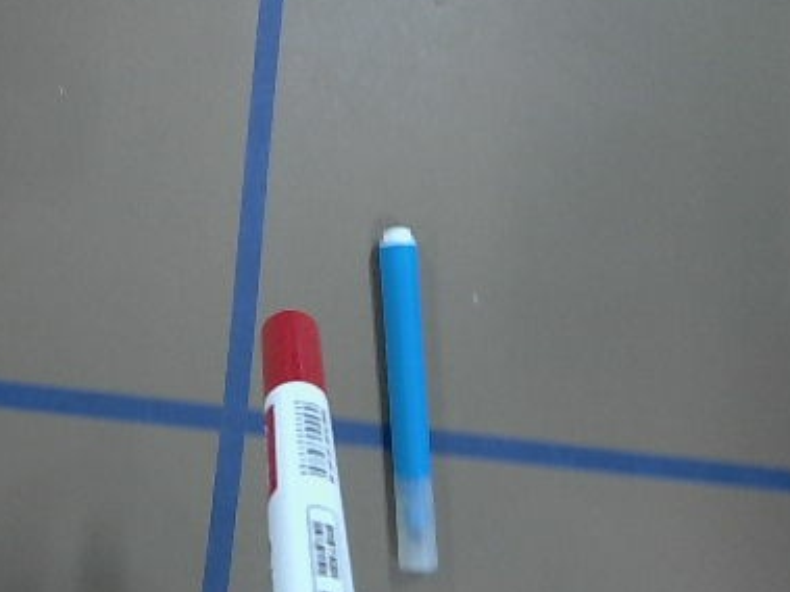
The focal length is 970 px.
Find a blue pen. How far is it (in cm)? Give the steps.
Position in the image: (401, 263)
Edges: (397, 227), (419, 572)
Size in the image = sqrt((419 - 397)^2 + (572 - 227)^2) = 346 px
Actual size: about 13.7 cm
Distance from the camera = focal length * actual size / size in the image = 970 * 13.7 / 346 = 38.4 cm
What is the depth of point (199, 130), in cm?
39.4
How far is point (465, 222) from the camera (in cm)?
41.4
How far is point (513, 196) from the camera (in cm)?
42.0
